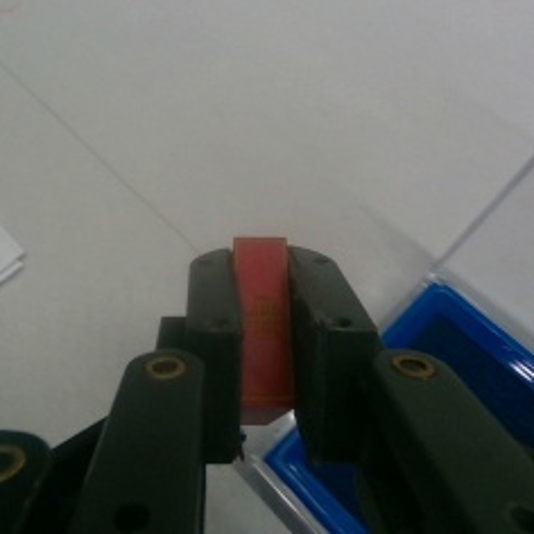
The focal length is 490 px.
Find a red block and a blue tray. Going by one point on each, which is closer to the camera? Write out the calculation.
Red block: pixel (263, 329), depth ≈ 9.4 cm
Blue tray: pixel (517, 388), depth ≈ 14.7 cm
Compare the depths: 9.4 < 14.7
Closer to the camera: red block
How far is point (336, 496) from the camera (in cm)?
13.4
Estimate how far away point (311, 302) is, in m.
0.083
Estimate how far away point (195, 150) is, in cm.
20.9
